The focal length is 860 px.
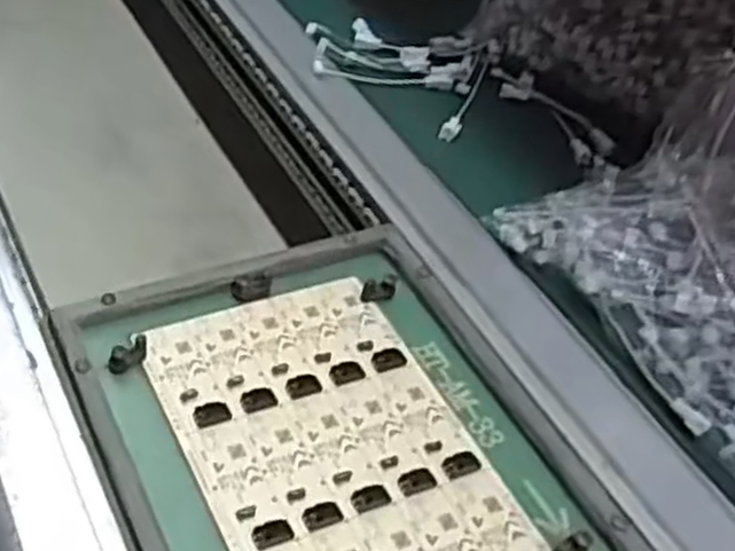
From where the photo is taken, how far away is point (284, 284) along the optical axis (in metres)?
0.459

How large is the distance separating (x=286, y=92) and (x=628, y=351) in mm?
271

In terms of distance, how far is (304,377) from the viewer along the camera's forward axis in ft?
1.370

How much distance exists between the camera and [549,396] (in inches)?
17.20

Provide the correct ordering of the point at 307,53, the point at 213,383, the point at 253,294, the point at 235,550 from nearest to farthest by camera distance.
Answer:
the point at 235,550 < the point at 213,383 < the point at 253,294 < the point at 307,53

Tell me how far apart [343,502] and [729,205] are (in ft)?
0.788

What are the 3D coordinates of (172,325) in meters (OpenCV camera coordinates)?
(-0.099, 0.026, 0.424)

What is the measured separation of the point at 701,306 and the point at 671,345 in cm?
2.4

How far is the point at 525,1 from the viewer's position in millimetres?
617

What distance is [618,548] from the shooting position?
1.273 ft

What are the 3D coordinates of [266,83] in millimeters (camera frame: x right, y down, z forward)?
(-71, -131, 597)

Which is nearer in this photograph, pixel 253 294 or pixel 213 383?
pixel 213 383

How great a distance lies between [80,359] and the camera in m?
0.391

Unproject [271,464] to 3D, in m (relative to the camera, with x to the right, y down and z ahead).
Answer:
(-0.044, 0.086, 0.382)

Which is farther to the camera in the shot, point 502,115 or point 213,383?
point 502,115

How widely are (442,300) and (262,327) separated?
3.90 inches

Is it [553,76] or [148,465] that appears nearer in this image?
[148,465]

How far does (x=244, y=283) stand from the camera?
0.448 metres

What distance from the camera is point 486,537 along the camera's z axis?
38.4 centimetres

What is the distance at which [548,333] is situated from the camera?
46.3 centimetres

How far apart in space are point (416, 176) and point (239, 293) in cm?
14.4

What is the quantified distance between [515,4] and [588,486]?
350mm

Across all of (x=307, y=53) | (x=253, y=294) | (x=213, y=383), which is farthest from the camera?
(x=307, y=53)
